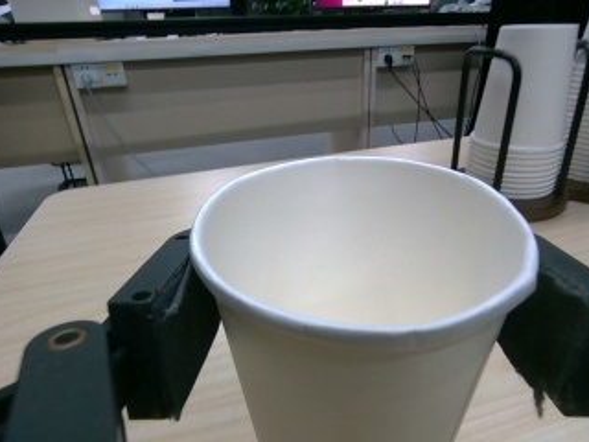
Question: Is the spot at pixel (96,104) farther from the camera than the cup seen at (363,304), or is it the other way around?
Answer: spot at pixel (96,104)

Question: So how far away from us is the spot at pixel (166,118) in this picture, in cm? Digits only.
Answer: 160.0

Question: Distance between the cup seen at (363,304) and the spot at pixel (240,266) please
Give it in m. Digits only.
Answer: 0.046

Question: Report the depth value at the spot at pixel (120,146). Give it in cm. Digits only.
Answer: 162.5

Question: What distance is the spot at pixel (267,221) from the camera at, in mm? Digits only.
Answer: 101

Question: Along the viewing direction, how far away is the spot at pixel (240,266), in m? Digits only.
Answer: 0.096

